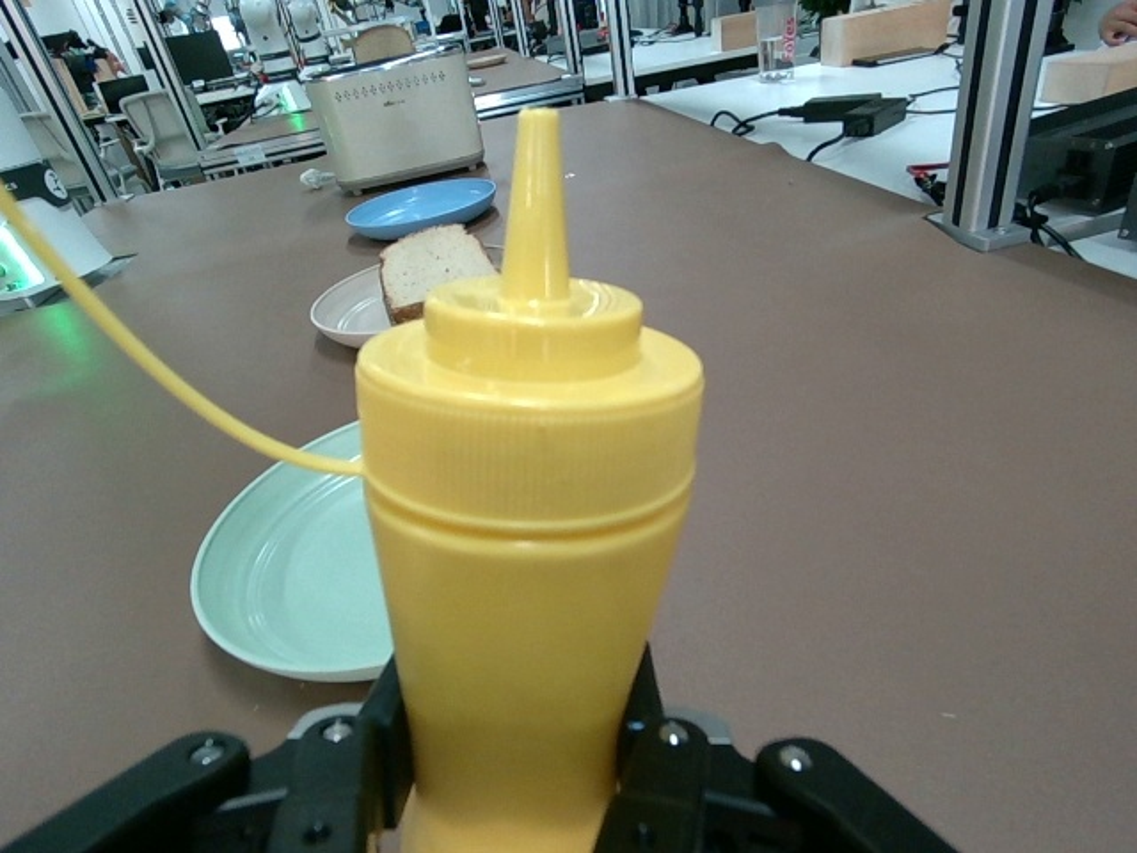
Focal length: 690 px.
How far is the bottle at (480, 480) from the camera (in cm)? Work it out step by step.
True span ≈ 5.0 cm
Edge pixels: (363, 480), (691, 480)
Span in the image = 691 - 363 = 328 px
Depth = focal length · true span / span in the image = 690 · 5.0 / 328 = 10.5 cm
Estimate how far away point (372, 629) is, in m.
0.292
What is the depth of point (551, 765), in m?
0.123
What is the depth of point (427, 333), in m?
0.106
